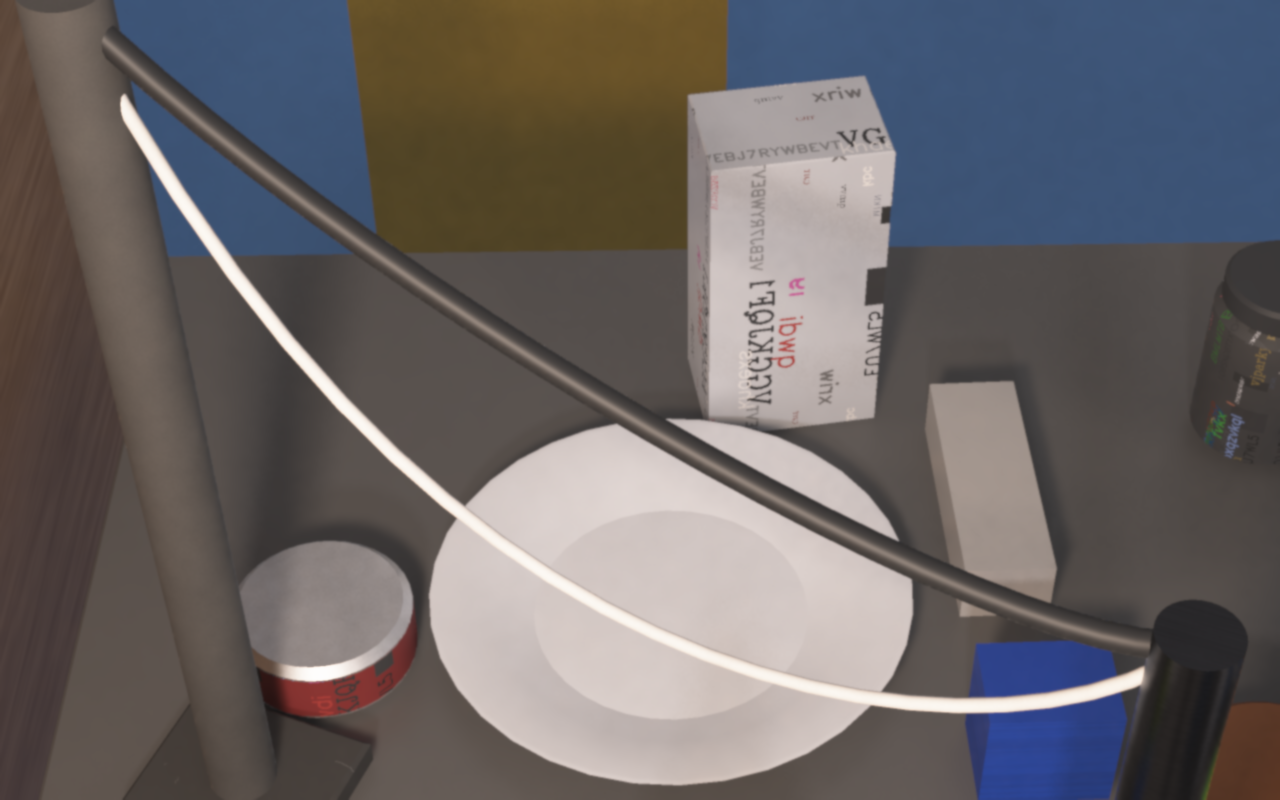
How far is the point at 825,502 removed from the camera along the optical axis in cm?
109.0

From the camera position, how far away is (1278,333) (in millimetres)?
1061

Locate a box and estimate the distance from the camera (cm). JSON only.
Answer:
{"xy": [787, 252], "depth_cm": 106.5}

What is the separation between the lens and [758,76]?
2967 millimetres

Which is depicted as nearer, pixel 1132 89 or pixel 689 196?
pixel 689 196

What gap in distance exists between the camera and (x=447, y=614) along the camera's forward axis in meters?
1.037

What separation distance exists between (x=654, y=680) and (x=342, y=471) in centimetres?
21.3

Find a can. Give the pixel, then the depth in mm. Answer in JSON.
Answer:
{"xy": [329, 627], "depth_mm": 1011}

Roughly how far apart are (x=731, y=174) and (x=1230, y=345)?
264 millimetres

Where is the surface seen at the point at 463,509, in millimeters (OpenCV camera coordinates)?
(-63, 39, 789)

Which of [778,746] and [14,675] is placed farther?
[14,675]

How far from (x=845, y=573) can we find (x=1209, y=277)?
31.5 cm

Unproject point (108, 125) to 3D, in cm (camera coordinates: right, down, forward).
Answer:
(-17.2, -8.9, 71.6)

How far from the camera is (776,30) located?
3.044 metres

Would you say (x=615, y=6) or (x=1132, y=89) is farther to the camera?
(x=1132, y=89)

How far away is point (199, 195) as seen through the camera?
9.190 ft

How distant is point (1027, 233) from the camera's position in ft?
8.932

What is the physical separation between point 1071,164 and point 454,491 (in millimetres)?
1850

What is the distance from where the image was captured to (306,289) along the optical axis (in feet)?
4.051
